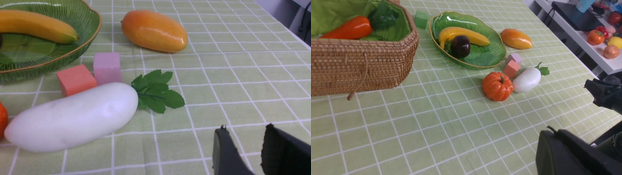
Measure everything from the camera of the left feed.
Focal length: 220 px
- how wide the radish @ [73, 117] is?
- 4.8 cm
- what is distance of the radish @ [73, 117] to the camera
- 20.4 cm
